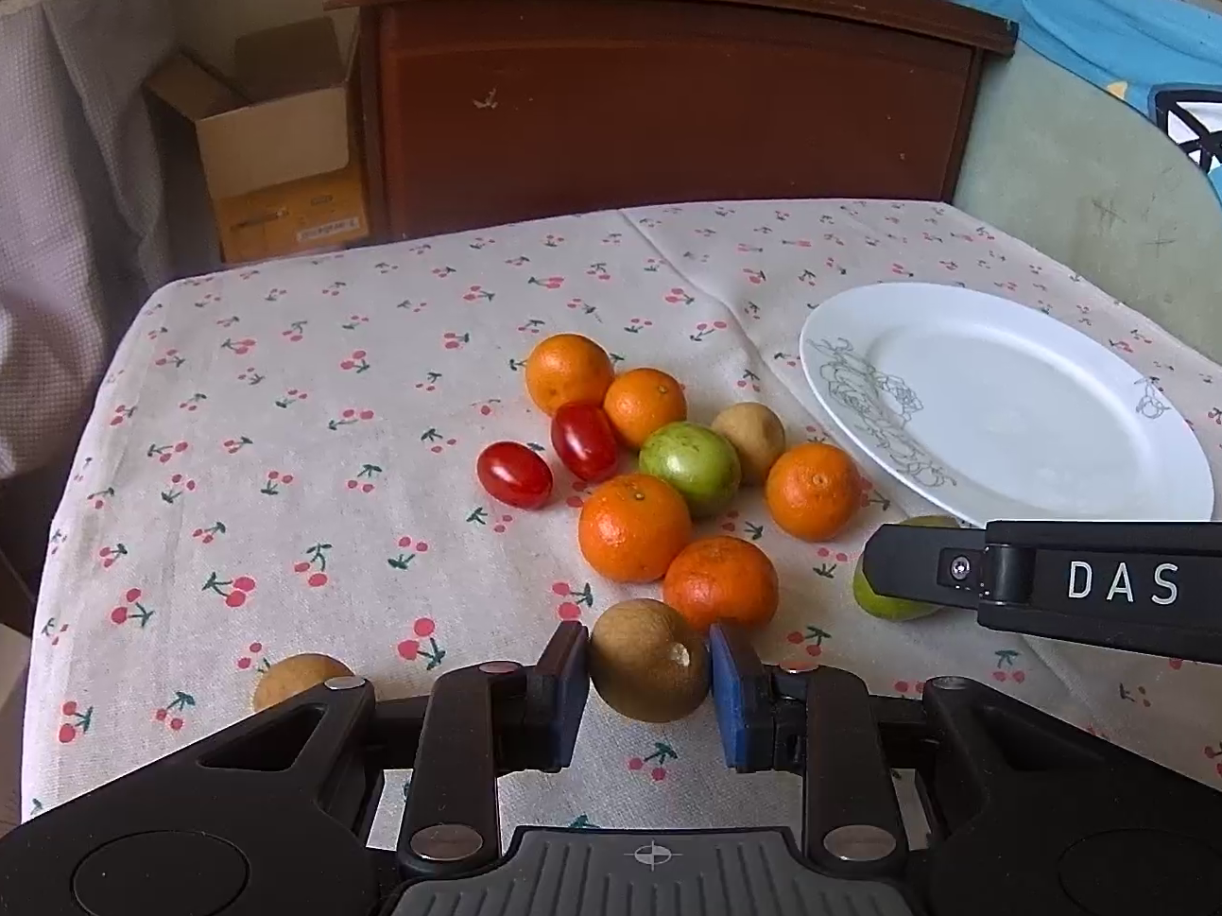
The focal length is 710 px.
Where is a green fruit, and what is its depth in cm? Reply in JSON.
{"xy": [690, 468], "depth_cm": 21.5}
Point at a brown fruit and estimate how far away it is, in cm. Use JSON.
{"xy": [650, 660], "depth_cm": 13.9}
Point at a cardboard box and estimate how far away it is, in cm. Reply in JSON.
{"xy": [277, 145], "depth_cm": 43.9}
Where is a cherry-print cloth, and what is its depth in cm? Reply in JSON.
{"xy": [296, 419], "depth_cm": 25.1}
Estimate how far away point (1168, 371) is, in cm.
33.8
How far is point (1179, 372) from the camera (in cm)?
33.6
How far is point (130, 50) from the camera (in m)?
0.349
